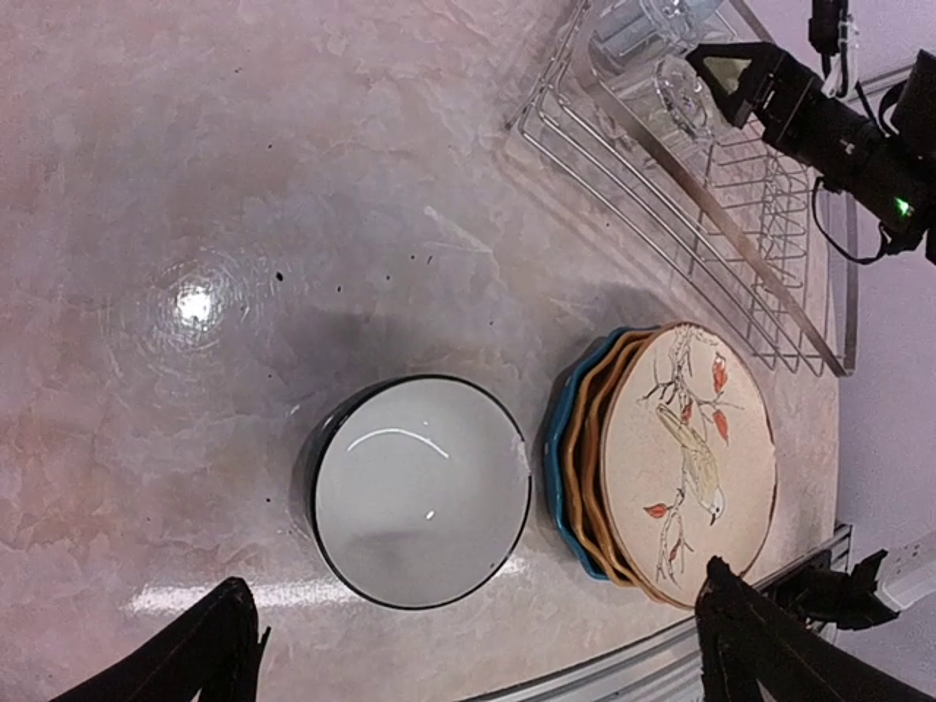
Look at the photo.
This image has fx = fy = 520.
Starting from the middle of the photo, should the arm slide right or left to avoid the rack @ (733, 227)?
left
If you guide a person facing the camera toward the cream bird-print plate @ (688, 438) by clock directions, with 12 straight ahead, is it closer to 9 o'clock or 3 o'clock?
9 o'clock
